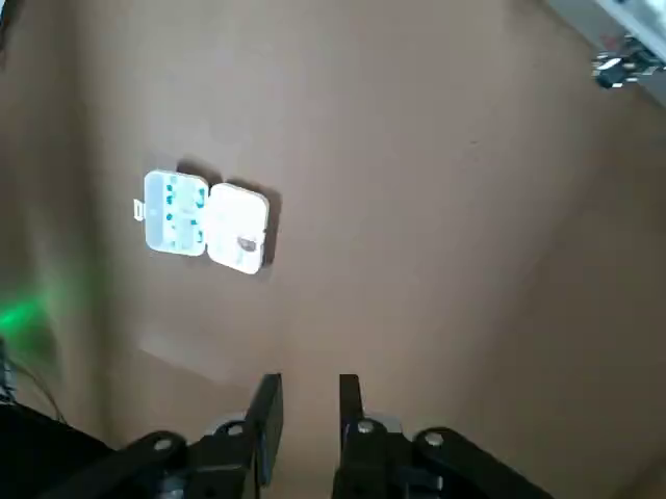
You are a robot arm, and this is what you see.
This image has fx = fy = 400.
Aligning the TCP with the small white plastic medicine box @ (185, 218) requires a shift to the left.
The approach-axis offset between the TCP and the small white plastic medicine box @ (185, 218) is 14.6 inches.
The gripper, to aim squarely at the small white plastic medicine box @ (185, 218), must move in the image up.
